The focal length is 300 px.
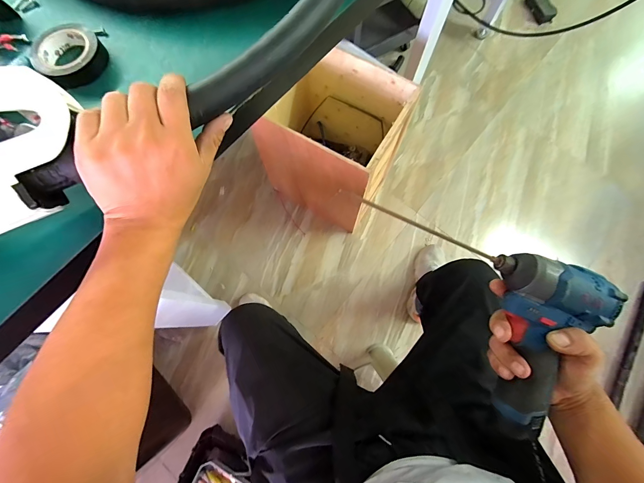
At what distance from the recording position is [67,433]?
0.591 feet

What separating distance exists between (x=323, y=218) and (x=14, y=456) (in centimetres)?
99.2

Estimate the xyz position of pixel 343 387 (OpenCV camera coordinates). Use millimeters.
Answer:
(35, 242, 494)

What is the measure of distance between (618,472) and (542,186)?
1.141 metres

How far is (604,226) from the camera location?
1088mm

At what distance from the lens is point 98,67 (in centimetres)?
32.2

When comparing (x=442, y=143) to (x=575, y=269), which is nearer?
(x=575, y=269)

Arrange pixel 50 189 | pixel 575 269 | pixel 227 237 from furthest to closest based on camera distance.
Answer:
pixel 227 237 > pixel 575 269 > pixel 50 189

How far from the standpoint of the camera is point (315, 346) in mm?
995

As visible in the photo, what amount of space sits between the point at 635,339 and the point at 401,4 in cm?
146.7

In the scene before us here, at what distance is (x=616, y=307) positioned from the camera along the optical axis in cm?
29.6

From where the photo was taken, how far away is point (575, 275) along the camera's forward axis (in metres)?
0.296

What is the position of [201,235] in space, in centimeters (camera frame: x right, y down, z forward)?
(-45.9, -2.3, 113.5)

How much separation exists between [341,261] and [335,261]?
0.023 metres

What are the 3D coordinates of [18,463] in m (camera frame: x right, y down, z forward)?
(-0.177, 0.130, 0.174)

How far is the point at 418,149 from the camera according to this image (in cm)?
119.1

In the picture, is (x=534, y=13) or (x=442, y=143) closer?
(x=442, y=143)

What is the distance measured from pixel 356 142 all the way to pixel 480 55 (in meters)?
0.810

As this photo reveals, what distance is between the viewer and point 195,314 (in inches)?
30.28

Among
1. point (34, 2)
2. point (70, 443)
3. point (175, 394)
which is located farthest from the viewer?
point (175, 394)

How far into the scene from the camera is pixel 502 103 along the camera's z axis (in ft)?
4.039

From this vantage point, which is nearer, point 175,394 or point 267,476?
point 267,476

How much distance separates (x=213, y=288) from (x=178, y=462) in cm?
55.4
